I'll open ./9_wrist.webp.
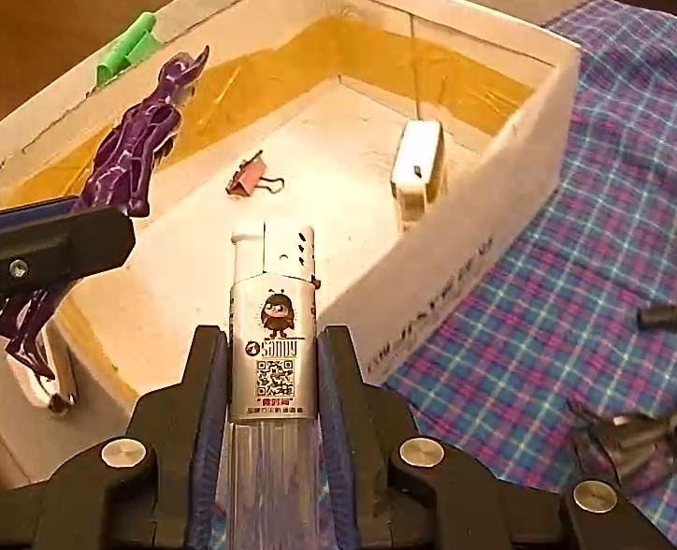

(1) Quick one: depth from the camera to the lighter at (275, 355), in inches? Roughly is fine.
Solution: 5 inches
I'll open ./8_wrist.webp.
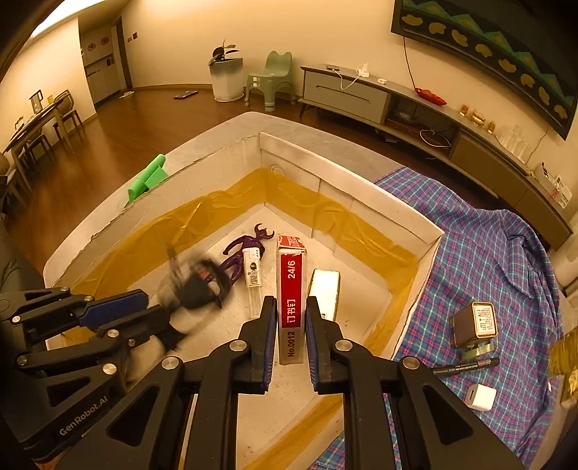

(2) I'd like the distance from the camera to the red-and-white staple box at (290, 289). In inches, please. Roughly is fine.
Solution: 4 inches
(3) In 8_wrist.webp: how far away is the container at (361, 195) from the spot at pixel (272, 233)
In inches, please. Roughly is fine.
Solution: 5 inches
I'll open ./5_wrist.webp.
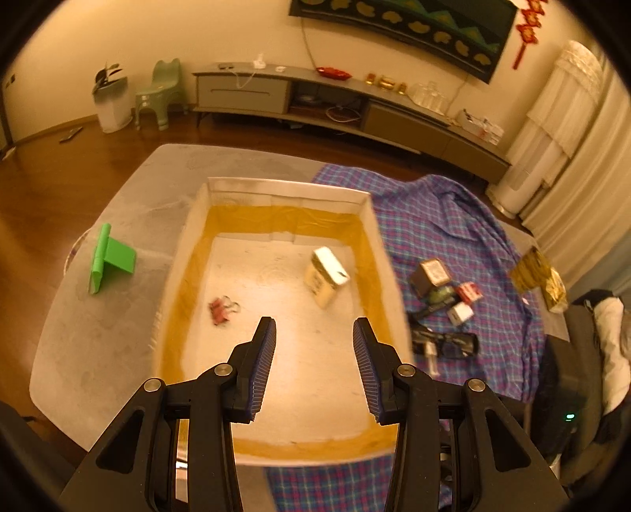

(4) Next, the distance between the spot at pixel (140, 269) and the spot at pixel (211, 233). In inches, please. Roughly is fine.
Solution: 5 inches
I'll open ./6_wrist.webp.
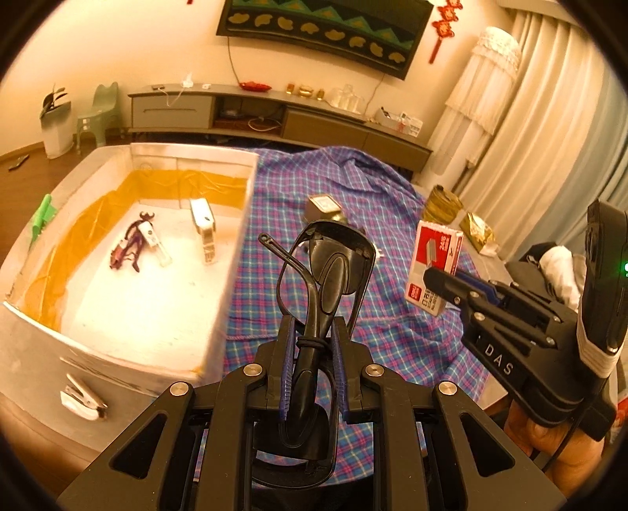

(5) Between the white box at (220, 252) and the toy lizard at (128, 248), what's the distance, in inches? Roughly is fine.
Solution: 6 inches
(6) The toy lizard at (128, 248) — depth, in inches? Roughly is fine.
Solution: 11 inches
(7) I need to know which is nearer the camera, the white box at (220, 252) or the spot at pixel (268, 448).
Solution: the spot at pixel (268, 448)
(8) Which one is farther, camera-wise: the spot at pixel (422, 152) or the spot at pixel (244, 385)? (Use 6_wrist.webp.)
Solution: the spot at pixel (422, 152)
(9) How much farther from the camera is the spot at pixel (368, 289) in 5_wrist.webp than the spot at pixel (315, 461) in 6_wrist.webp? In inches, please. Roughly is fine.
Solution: 9 inches
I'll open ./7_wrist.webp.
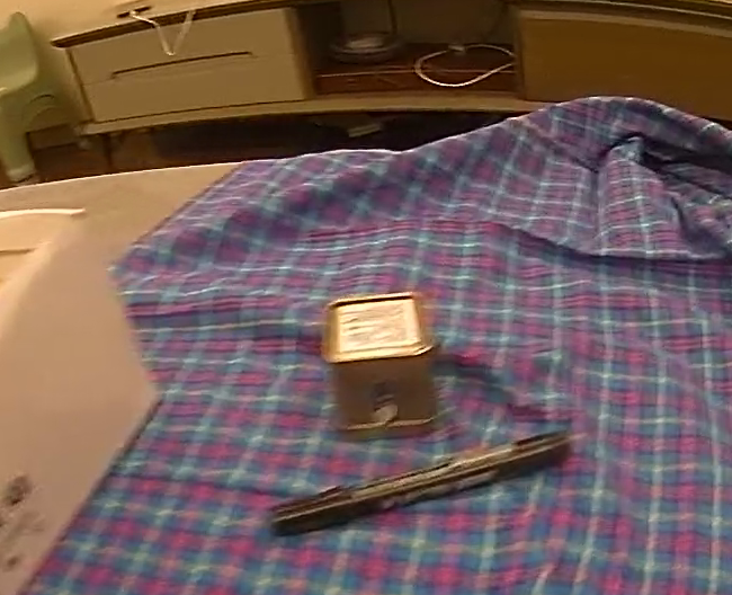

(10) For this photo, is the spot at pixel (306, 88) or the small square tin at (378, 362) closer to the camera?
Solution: the small square tin at (378, 362)
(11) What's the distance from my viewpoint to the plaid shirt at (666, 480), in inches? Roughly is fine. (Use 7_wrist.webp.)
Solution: 11 inches
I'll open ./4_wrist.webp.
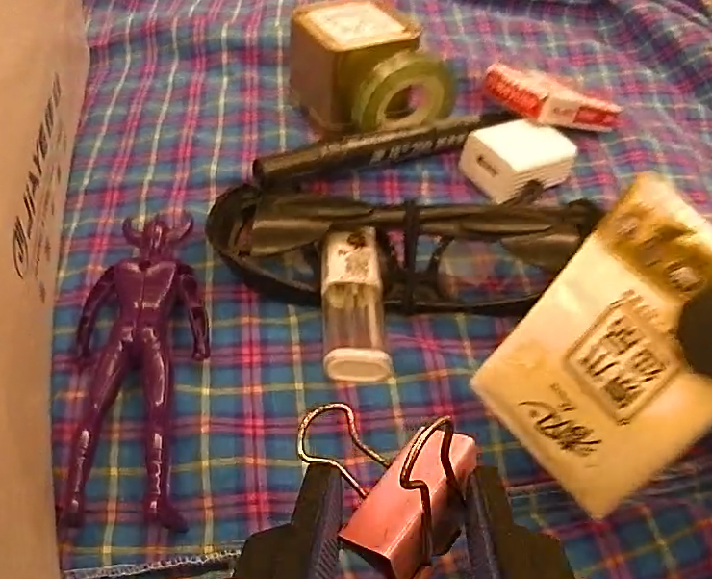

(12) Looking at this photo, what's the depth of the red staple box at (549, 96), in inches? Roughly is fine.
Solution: 10 inches
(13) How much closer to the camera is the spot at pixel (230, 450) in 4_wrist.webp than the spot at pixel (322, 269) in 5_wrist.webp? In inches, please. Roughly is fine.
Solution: 5 inches
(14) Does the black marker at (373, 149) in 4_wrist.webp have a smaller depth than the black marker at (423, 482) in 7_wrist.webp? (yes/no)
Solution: yes
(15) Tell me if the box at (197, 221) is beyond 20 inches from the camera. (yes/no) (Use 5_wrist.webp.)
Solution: no
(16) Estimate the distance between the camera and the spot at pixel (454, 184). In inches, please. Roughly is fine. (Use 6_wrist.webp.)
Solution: 71 inches
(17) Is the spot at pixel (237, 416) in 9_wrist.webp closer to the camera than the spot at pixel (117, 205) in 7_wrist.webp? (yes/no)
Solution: yes
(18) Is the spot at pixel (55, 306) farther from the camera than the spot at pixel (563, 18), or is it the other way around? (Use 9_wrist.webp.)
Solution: the spot at pixel (563, 18)
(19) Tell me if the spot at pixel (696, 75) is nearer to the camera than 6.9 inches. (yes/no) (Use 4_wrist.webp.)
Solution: no
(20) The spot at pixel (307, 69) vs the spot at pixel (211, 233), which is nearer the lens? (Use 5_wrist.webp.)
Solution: the spot at pixel (211, 233)
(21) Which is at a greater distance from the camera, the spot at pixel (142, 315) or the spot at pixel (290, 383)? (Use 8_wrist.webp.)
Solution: the spot at pixel (290, 383)
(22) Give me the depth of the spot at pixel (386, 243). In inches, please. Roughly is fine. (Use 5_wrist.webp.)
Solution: 16 inches
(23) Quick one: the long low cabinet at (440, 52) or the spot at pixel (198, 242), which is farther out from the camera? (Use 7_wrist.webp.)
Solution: the long low cabinet at (440, 52)
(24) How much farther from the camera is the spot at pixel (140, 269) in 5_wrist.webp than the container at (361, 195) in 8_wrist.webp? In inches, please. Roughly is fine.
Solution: 5 inches
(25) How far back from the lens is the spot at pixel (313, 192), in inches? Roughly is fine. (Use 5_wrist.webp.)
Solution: 12 inches
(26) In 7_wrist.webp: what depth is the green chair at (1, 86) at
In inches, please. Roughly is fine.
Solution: 73 inches
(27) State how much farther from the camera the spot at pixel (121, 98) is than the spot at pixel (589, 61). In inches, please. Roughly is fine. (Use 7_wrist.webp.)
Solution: 13 inches
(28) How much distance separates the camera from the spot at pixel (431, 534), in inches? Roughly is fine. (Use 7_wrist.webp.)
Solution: 11 inches
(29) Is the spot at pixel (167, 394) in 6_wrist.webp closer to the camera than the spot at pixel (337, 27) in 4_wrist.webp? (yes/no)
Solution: yes
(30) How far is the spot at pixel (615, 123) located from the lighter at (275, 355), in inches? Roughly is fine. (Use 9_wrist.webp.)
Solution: 15 inches
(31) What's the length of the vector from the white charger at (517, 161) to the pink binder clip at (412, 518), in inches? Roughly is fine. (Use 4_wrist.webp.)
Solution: 7 inches
